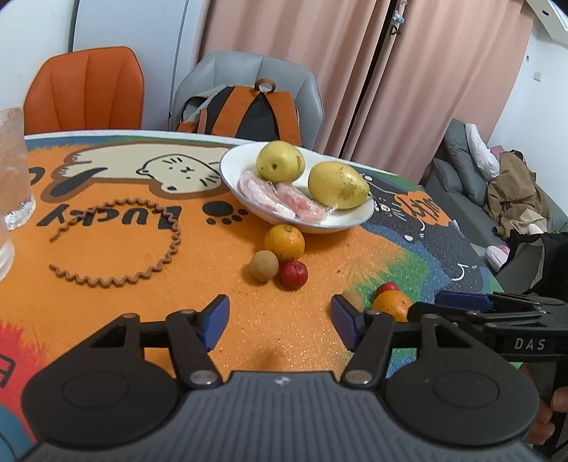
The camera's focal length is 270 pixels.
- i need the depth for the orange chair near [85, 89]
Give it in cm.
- Approximately 65.3 cm.
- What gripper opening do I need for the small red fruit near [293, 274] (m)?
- Around 0.027 m, I'd say.
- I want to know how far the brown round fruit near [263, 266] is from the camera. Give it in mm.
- I'd estimate 233 mm.
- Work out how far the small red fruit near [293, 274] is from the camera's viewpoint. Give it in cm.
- I'd estimate 23.7 cm.
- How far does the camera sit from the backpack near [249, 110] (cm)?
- Depth: 69.2 cm.
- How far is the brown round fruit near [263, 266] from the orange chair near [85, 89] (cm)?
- Close to 99.5 cm.
